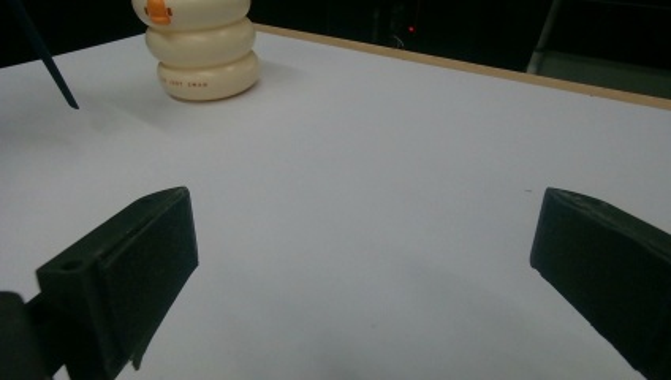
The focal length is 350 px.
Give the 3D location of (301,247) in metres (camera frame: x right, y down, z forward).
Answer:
(-0.018, 0.031, 0.185)

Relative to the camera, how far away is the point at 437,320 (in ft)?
0.49

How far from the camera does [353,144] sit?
268mm

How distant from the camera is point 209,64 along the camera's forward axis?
31.3cm

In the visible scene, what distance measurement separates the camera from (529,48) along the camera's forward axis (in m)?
1.42

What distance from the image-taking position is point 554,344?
141 mm

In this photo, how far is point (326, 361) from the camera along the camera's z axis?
137mm

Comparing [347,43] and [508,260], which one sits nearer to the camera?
[508,260]

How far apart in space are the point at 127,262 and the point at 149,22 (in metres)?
0.30

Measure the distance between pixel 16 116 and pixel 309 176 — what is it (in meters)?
0.29

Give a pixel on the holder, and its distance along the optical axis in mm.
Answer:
(208, 48), 303 mm

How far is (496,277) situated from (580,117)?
0.696 ft

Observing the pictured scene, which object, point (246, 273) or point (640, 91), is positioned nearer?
point (246, 273)

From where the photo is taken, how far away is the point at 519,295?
0.522 ft

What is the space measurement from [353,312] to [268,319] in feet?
0.12

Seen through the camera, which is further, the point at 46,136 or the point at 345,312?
the point at 46,136

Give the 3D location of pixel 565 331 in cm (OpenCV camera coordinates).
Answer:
(9.8, 6.0, 14.5)

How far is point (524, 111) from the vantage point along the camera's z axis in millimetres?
306
